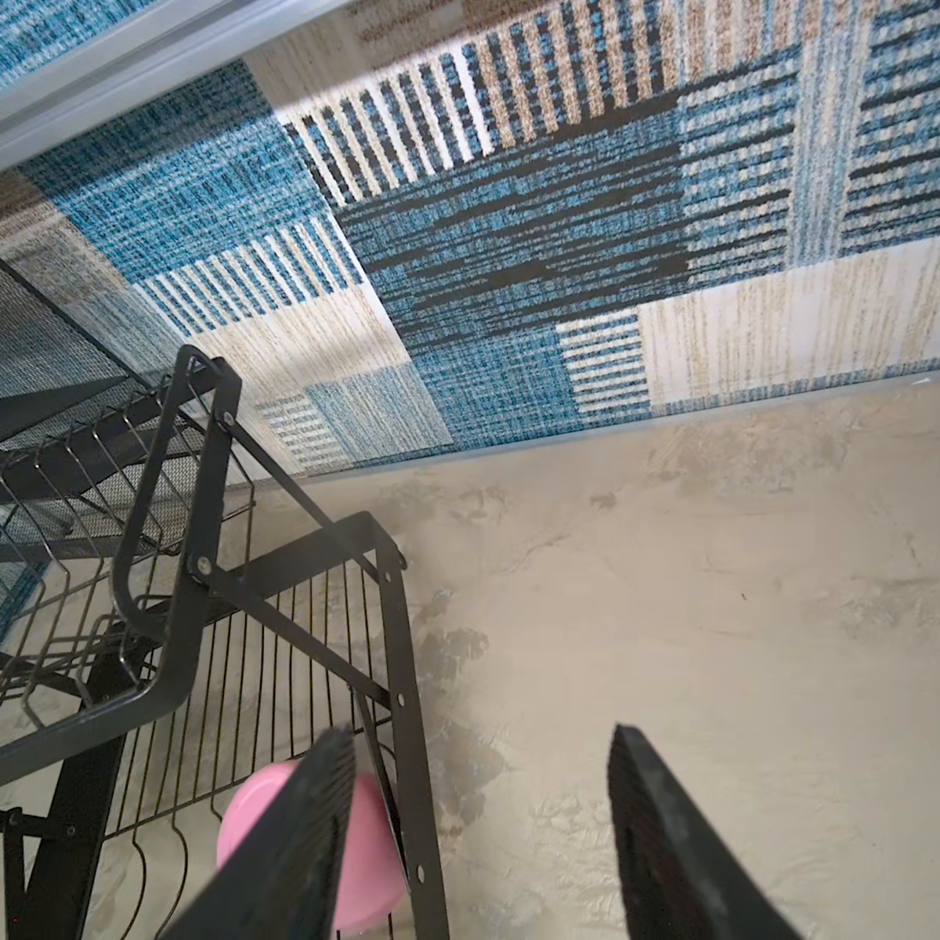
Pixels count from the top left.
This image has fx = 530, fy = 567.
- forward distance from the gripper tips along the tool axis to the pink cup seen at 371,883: 10.6 centimetres
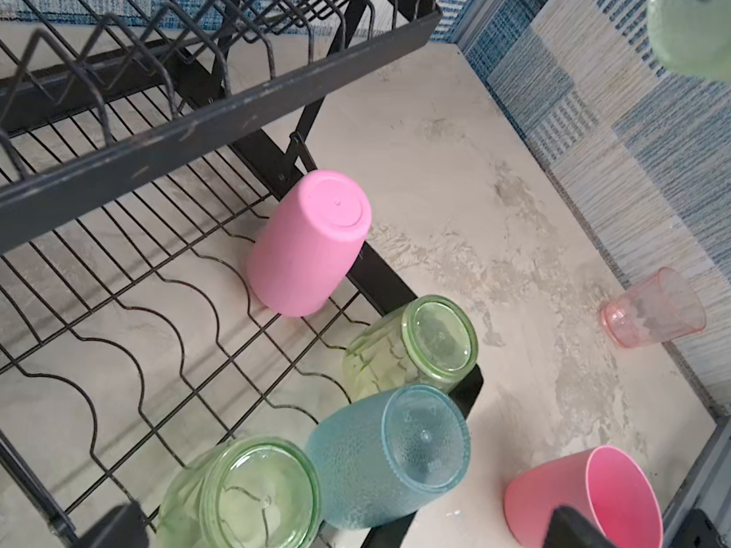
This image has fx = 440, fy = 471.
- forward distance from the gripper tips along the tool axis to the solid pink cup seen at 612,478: 20.3 centimetres
